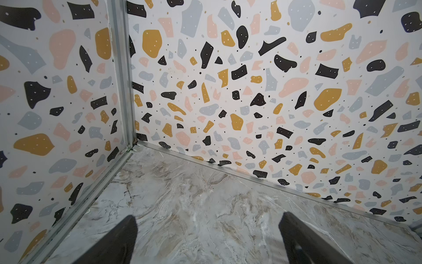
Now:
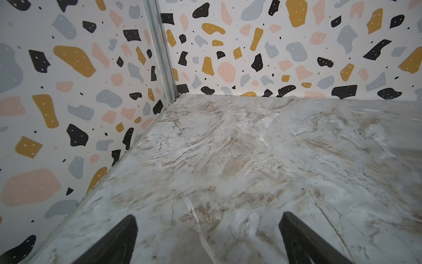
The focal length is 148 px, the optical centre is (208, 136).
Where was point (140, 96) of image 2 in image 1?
[96, 151]
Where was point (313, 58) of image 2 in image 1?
[244, 150]
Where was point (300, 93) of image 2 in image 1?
[234, 167]
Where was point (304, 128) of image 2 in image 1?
[224, 210]
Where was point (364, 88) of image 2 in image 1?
[271, 175]
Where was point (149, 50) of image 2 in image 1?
[114, 109]
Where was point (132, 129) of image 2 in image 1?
[81, 184]
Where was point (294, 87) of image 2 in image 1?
[230, 162]
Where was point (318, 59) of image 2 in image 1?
[247, 151]
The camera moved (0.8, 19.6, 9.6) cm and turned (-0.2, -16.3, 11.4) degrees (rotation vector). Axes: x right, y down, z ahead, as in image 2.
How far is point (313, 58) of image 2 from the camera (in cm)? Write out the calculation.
Same point in image 1: (244, 150)
Lens distortion: small, but non-square pixels can throw off triangulation
Depth: about 38.8 cm
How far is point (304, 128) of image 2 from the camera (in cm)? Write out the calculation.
Same point in image 1: (224, 210)
Lens distortion: small, but non-square pixels can throw off triangulation
Depth: about 31.5 cm
